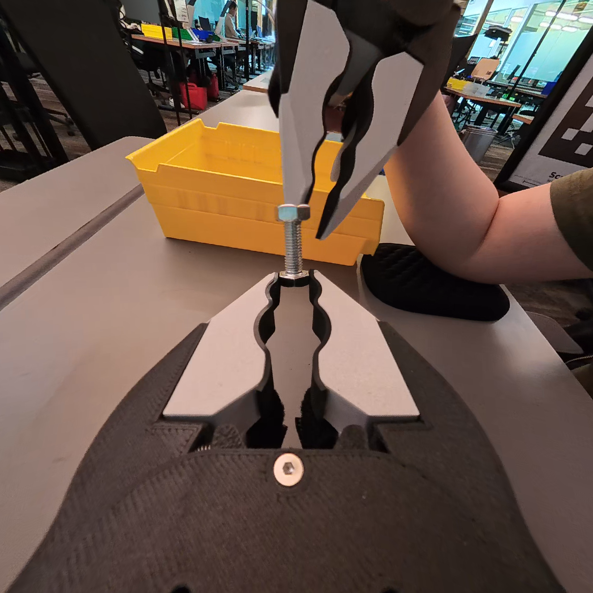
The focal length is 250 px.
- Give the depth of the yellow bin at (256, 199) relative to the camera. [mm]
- 280 mm or so.
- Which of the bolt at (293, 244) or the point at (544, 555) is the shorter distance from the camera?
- It's the bolt at (293, 244).
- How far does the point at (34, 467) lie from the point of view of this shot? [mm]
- It's about 157 mm away.
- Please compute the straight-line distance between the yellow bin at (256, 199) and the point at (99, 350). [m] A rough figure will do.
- ~0.21 m
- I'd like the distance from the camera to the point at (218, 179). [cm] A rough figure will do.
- The camera is 27 cm from the point at (218, 179).
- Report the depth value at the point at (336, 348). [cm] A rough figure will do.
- 8 cm, roughly.
